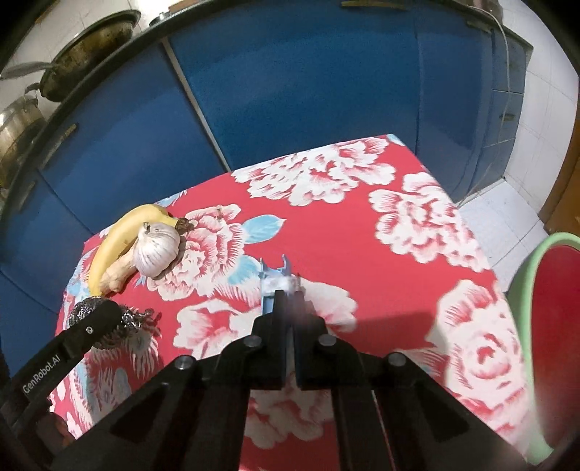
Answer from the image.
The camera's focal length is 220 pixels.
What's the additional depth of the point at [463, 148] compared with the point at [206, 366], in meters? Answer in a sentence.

Relative to the camera, the point at [463, 148] is deeper than the point at [206, 366] by 0.448 m.

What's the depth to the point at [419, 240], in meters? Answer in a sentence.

In camera coordinates, the point at [419, 240] has a depth of 0.144 m.

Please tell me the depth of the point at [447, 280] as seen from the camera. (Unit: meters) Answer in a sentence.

The range from the camera to the point at [447, 280] is 0.120 m.

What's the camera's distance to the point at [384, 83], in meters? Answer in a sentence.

The camera is separated from the point at [384, 83] by 0.340 m.

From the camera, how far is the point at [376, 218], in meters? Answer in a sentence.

Measured from the camera, the point at [376, 218] is 0.166 m away.

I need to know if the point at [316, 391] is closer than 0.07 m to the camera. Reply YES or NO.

NO.

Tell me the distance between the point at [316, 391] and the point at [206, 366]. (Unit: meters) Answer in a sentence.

As the crow flies, the point at [316, 391] to the point at [206, 366] is 0.070 m.

